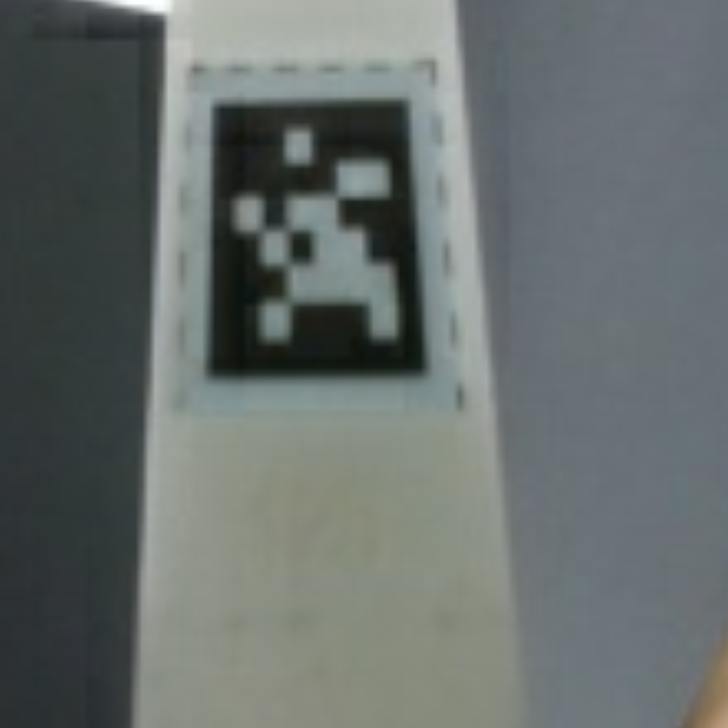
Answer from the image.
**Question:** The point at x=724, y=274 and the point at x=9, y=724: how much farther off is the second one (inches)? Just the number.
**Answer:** 2.2

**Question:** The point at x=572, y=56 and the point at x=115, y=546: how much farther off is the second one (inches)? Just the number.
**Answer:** 2.4

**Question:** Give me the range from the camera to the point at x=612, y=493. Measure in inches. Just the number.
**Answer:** 13.4

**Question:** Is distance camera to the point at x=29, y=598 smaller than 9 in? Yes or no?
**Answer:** no

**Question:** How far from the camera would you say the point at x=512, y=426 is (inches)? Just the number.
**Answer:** 12.6

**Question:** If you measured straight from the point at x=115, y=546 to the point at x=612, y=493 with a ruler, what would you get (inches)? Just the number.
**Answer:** 6.2

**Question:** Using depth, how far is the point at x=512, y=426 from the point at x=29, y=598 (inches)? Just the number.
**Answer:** 6.2

